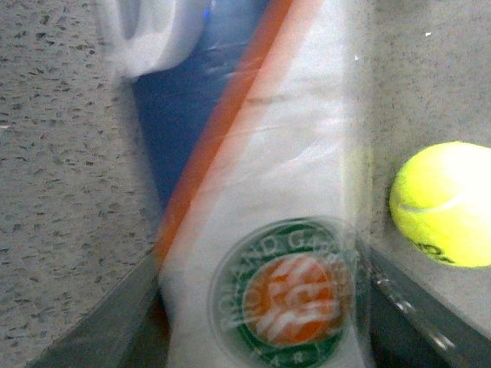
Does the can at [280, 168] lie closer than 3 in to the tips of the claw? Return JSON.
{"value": true}
